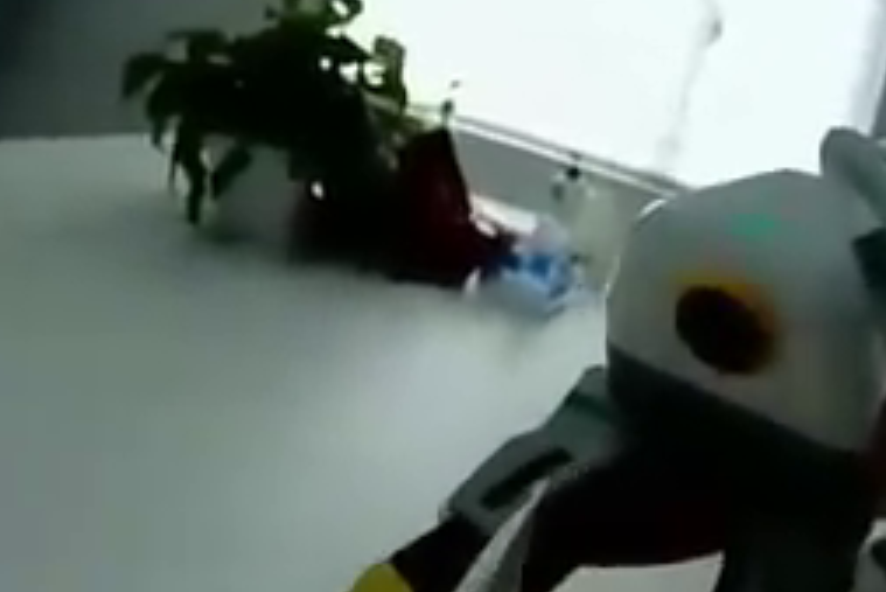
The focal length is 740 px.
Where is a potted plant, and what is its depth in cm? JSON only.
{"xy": [278, 120], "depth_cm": 85.1}
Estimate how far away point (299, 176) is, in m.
0.84
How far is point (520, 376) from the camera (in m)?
0.72
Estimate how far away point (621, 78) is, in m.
2.17
